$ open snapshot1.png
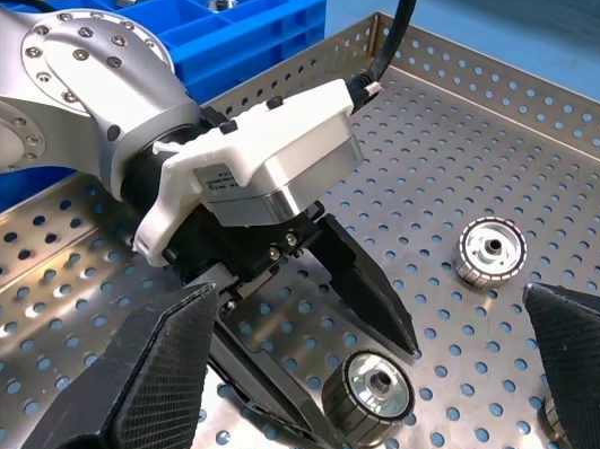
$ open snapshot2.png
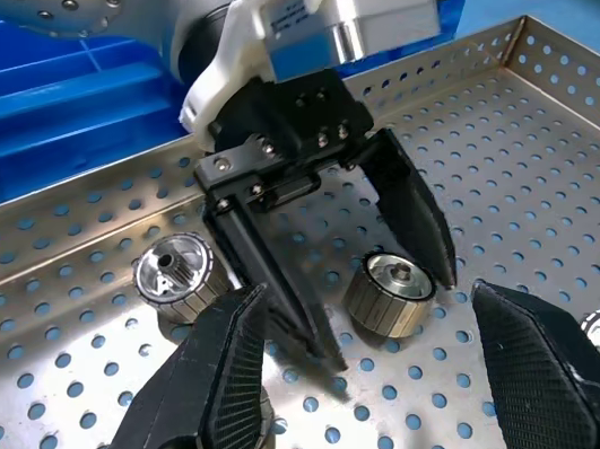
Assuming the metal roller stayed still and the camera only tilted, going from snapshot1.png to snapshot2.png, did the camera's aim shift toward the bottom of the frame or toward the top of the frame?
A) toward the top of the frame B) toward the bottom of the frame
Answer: B) toward the bottom of the frame
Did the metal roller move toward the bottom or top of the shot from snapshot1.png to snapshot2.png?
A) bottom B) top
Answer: B) top
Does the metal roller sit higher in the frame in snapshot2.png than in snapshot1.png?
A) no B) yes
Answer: B) yes
